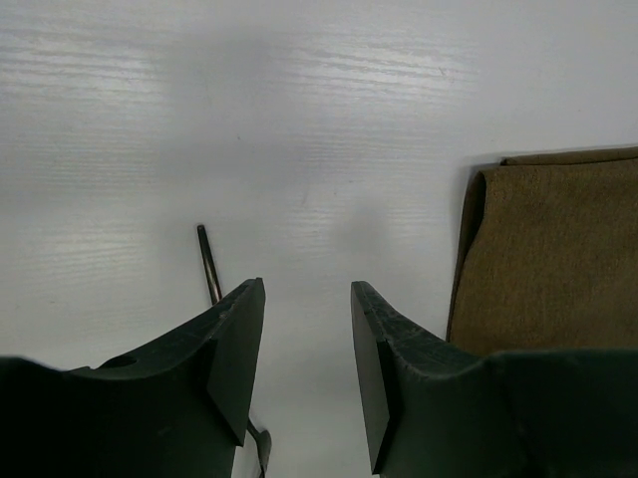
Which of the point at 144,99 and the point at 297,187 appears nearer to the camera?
the point at 144,99

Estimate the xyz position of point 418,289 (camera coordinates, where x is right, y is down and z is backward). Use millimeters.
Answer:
(68, 31, -274)

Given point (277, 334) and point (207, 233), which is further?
point (277, 334)

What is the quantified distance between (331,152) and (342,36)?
0.059 metres

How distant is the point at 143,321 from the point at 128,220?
6.2 cm

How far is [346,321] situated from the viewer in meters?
0.266

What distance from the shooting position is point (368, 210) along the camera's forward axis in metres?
0.240

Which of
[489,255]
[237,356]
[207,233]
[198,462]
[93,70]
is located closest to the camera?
[198,462]

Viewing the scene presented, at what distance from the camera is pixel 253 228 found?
0.224 meters

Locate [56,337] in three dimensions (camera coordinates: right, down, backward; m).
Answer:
(-0.148, 0.051, -0.215)

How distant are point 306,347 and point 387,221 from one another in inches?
3.96

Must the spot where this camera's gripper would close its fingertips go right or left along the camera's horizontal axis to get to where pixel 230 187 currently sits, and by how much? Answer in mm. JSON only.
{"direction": "left", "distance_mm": 43}

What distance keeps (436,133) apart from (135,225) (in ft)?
0.587

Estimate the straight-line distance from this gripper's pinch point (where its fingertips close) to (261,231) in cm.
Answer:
8.5

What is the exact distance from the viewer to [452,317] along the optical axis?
292mm

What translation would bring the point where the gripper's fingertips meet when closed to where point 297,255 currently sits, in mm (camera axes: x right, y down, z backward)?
(-9, -10, -88)

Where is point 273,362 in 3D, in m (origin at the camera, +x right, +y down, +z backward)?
(-0.032, 0.080, -0.263)

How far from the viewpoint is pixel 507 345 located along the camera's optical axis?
1.036 feet

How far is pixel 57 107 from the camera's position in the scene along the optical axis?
0.578ft

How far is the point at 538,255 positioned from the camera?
287 mm

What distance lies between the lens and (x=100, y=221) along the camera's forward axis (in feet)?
0.654

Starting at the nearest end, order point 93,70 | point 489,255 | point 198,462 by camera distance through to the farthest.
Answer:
point 198,462, point 93,70, point 489,255

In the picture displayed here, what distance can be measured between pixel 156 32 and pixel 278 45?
0.186 ft

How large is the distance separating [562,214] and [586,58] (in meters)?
0.101

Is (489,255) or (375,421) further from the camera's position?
(489,255)

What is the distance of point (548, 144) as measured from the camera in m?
0.259

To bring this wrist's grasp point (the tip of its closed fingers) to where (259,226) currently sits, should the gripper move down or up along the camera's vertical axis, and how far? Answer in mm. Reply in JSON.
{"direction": "up", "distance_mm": 27}
